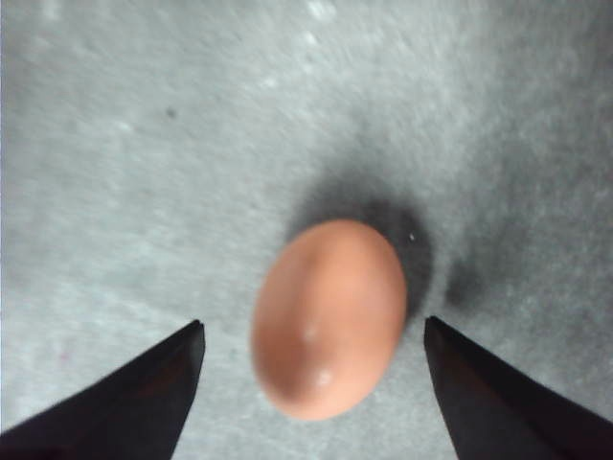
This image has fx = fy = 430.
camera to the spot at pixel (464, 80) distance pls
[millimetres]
Somewhere near 139mm.

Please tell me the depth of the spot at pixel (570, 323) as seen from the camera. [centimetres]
It's 13cm away.

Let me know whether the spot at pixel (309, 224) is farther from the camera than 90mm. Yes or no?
Yes

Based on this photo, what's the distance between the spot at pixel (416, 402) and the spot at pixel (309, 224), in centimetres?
Roughly 7cm in a straight line.

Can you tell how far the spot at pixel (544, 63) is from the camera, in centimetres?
That's 13cm.

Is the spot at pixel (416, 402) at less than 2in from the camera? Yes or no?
No

